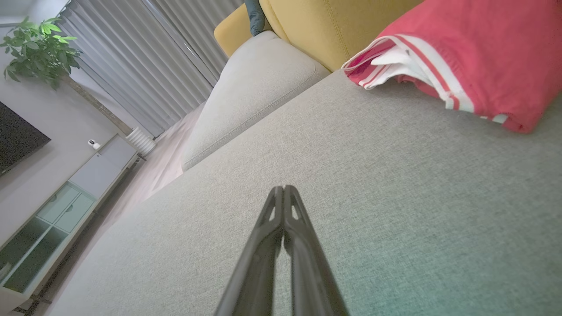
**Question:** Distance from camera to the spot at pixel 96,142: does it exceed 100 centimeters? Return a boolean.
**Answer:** True

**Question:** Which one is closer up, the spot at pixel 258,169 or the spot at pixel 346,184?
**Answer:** The spot at pixel 346,184

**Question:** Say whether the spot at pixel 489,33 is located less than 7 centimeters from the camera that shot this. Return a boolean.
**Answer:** False

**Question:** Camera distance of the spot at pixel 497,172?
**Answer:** About 13.3 centimeters

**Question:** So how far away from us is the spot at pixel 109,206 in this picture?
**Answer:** About 237.7 centimeters

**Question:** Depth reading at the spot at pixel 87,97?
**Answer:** About 284.4 centimeters

